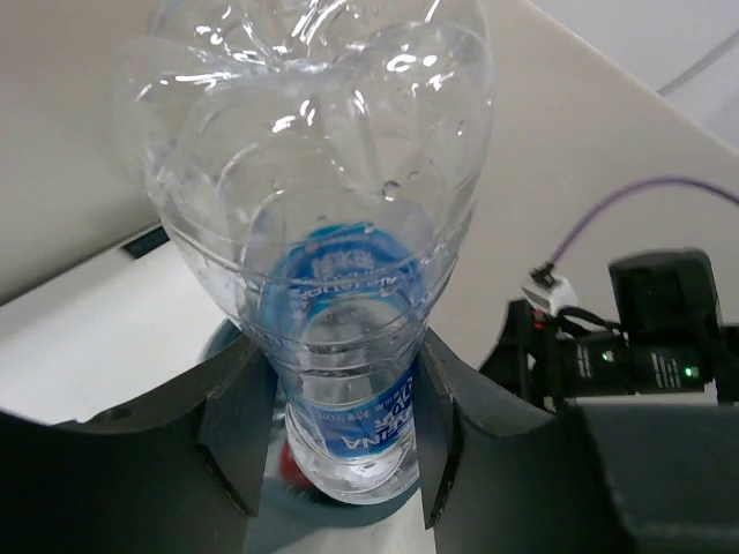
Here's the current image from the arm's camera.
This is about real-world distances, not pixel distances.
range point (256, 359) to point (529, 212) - 655 millimetres
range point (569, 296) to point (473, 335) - 324 millimetres
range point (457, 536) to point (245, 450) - 53 millimetres
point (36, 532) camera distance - 45 millimetres
